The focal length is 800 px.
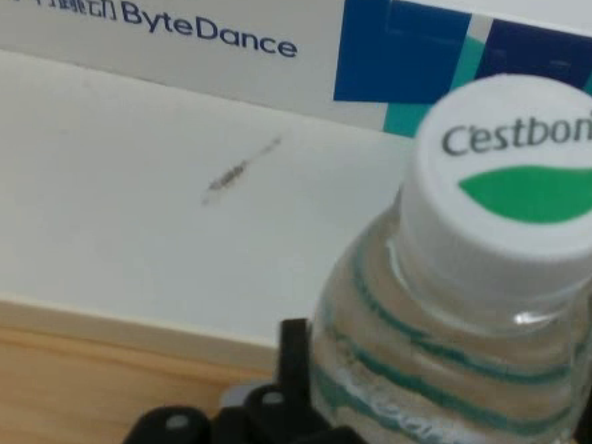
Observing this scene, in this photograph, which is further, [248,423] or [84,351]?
[84,351]

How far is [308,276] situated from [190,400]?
0.227 feet

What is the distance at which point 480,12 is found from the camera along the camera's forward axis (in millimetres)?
297

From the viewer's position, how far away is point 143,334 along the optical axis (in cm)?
29.5

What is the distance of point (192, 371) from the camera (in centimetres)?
29.6

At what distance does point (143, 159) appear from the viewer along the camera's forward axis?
13.70 inches

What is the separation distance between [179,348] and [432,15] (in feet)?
0.51

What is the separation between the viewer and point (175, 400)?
288 millimetres

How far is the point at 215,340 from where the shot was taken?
0.974 feet

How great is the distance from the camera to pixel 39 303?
0.966ft

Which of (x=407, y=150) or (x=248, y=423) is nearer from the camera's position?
(x=248, y=423)

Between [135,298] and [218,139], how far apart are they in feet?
0.28

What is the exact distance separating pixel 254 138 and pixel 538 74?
0.12 metres

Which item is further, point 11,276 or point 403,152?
point 403,152

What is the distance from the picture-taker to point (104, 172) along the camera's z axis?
1.126 ft

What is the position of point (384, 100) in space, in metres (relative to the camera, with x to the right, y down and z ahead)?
(0.038, -0.051, 0.344)

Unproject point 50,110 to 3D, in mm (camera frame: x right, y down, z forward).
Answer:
(-108, -49, 359)

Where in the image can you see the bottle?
[467,352]
